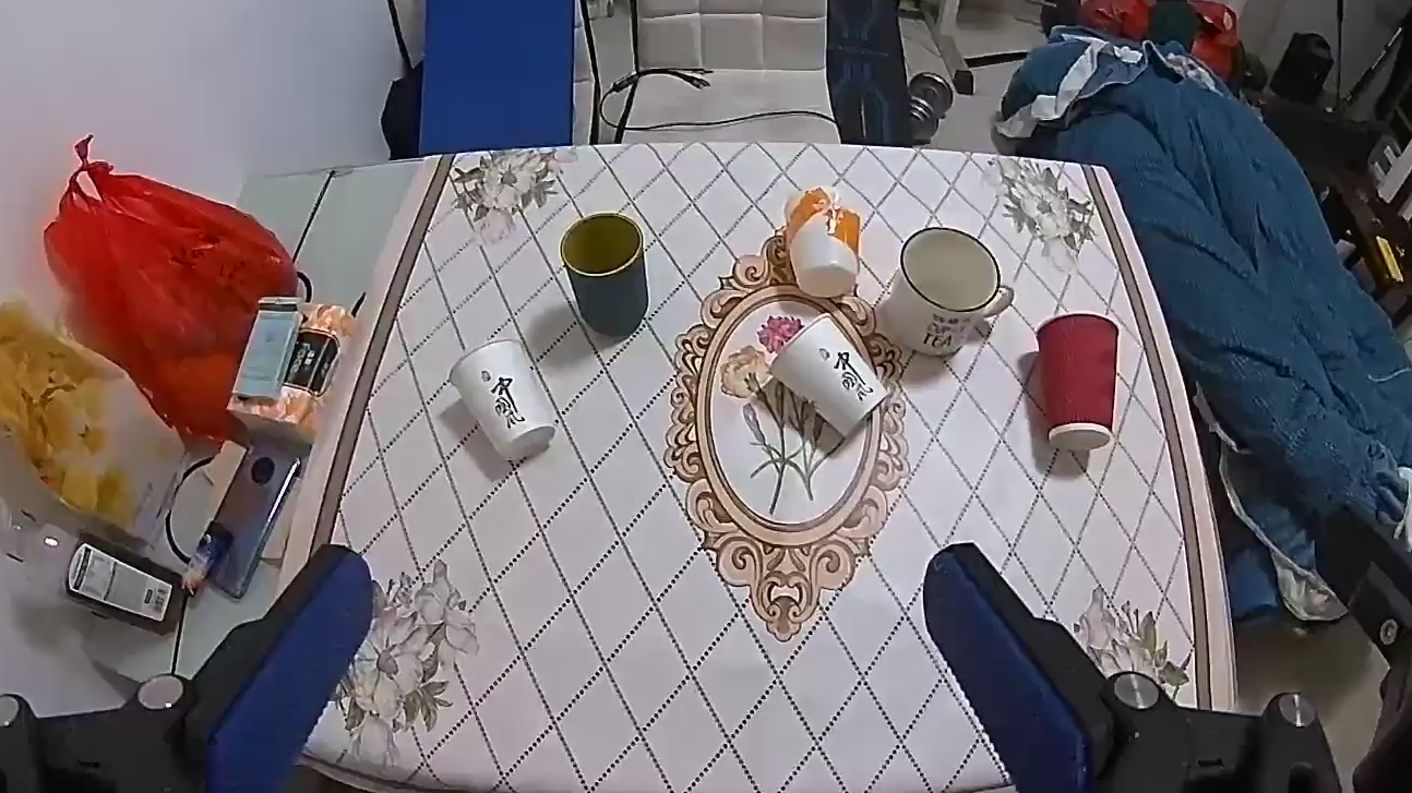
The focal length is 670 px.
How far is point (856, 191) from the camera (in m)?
0.71
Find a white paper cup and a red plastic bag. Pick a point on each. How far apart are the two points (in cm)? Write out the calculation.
White paper cup: pixel (499, 385), depth ≈ 54.5 cm
Red plastic bag: pixel (165, 273), depth ≈ 53.1 cm
Offset across the image ≈ 36.4 cm
Depth offset = 54.5 − 53.1 = 1.4 cm
Distance = √(offset across the image² + depth offset²) = √(36.4² + 1.4²) = 36.4 cm
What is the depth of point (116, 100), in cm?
55.0
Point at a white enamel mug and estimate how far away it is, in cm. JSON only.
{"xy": [947, 287], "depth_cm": 53.2}
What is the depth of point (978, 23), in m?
2.08
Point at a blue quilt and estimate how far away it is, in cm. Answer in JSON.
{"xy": [1111, 105], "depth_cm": 132.6}
